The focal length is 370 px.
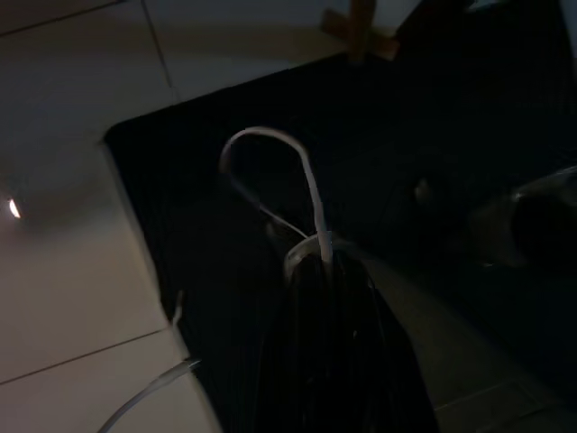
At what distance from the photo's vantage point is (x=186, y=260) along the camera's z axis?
63.9 centimetres

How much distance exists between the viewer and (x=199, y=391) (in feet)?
2.135

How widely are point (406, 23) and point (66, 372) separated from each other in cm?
85.1

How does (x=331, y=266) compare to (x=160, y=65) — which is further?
(x=160, y=65)

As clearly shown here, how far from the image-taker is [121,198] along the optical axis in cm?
63.0

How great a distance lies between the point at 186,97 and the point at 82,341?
46.8 centimetres

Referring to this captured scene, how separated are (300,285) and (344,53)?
0.650 m

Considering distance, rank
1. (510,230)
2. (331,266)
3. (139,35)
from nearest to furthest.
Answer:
(331,266), (510,230), (139,35)

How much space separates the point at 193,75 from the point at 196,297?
1.287 feet

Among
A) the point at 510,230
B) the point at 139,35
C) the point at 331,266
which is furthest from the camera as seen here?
the point at 139,35

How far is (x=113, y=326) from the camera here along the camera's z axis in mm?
640

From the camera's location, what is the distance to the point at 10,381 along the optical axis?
2.088 feet

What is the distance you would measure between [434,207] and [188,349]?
20.32 inches

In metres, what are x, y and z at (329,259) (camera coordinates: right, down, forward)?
(0.011, 0.012, 0.102)

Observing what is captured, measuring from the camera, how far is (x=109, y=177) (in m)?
0.628

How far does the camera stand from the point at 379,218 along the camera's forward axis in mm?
655

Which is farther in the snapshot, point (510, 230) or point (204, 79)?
point (204, 79)

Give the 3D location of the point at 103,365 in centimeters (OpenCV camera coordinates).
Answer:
(-33.5, 26.8, 64.3)

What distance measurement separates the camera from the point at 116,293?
2.089 ft

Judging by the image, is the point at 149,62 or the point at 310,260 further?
the point at 149,62

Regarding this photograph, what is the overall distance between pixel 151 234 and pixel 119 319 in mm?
162

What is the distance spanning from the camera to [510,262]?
44.5 centimetres

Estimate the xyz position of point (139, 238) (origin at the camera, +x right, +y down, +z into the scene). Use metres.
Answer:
(-0.265, 0.040, 0.634)
